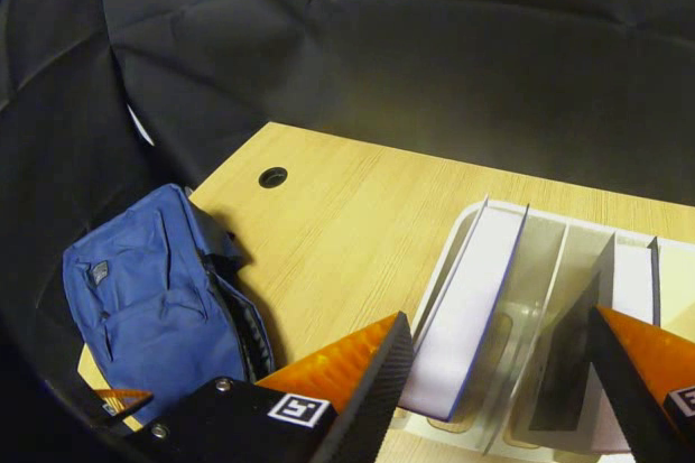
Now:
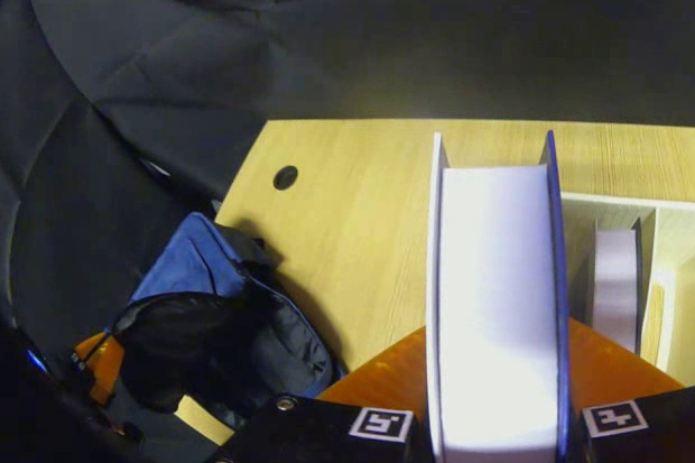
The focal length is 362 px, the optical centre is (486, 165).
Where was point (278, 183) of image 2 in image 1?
[263, 181]
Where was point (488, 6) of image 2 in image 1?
[529, 42]
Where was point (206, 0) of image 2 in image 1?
out of view
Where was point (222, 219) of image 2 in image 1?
[194, 202]
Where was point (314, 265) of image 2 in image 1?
[279, 268]
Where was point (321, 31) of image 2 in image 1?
[362, 35]
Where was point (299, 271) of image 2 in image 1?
[262, 272]
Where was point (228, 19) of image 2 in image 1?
[276, 1]
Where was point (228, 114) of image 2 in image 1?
[233, 103]
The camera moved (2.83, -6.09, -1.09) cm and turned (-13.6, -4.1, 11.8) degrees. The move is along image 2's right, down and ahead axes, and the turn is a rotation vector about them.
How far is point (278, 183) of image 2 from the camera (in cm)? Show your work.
Same point in image 1: (263, 181)
Lens distortion: too large to triangulate
Depth by eye ~ 57.1 cm
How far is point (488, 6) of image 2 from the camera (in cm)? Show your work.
Same point in image 1: (529, 42)
Lens distortion: too large to triangulate
Depth by eye ~ 32.9 cm
